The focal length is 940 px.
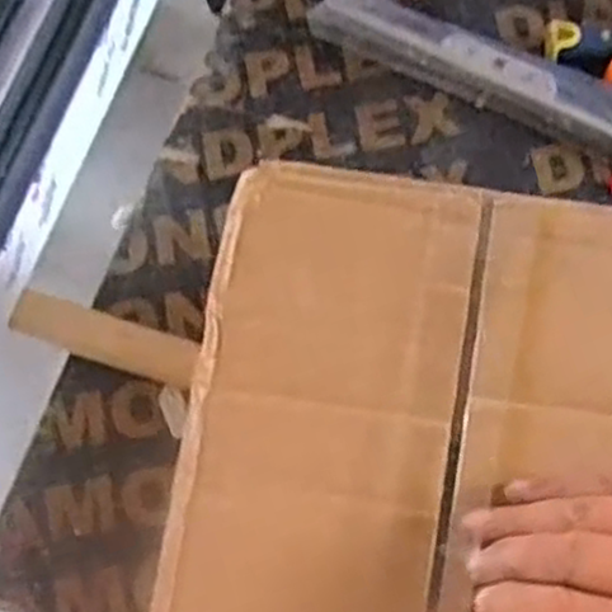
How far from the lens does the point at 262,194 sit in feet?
1.365

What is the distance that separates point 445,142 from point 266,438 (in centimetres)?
29.6

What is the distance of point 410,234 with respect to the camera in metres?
0.401

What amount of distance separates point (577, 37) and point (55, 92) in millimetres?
331

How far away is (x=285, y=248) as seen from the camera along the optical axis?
411 millimetres

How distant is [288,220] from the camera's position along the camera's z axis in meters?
0.412

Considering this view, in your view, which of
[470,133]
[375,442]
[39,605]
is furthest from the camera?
[470,133]

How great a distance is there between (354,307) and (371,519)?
0.294 feet

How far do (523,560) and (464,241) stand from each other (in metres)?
0.138

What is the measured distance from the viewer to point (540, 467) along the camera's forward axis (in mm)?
368

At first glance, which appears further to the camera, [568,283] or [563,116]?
[563,116]

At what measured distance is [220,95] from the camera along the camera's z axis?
65.0 centimetres

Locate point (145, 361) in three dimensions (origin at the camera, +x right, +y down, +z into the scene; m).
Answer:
(-0.095, 0.034, 0.578)

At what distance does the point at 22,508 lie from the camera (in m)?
0.568

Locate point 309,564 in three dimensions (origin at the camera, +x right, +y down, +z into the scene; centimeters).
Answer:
(0.1, 10.6, 38.3)

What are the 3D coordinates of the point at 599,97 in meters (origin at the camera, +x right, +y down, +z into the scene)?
(0.189, -0.135, 0.595)

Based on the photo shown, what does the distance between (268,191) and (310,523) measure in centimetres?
14.4

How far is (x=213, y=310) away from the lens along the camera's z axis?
1.348 feet

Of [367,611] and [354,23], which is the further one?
[354,23]

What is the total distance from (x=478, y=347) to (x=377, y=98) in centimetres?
29.3

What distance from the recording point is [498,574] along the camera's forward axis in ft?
1.121

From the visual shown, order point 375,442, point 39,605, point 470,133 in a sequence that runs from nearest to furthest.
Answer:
1. point 375,442
2. point 39,605
3. point 470,133

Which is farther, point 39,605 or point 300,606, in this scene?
point 39,605
